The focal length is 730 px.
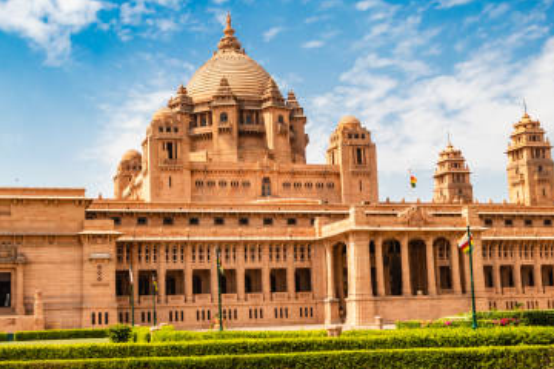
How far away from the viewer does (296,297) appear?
60236mm

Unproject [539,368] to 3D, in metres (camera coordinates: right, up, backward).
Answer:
(7.77, -5.47, -21.91)

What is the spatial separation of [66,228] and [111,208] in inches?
336

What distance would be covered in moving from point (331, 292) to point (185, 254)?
12.3 m

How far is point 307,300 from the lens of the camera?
60375 mm

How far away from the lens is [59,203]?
175ft

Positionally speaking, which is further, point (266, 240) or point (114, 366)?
point (266, 240)

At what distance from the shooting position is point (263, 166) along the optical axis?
7880cm

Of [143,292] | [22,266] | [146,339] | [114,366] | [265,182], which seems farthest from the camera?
[265,182]

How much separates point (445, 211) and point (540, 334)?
50.7m

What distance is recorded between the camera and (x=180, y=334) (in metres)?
27.2

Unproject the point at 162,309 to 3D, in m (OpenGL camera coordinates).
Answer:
(-9.08, -9.94, -56.82)

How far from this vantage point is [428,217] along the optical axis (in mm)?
57195

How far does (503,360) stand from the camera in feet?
72.0

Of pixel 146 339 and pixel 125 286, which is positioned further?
pixel 125 286

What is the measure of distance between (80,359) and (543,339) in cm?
1498

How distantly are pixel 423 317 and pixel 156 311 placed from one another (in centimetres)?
2044

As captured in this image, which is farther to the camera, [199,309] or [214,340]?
[199,309]

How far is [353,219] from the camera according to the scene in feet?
178

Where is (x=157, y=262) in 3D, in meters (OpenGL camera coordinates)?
(-9.66, -6.29, -58.13)

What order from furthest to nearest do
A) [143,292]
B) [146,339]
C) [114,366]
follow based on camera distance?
[143,292]
[146,339]
[114,366]

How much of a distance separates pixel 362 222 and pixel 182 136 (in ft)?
96.5

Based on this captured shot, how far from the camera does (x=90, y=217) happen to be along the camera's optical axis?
200ft
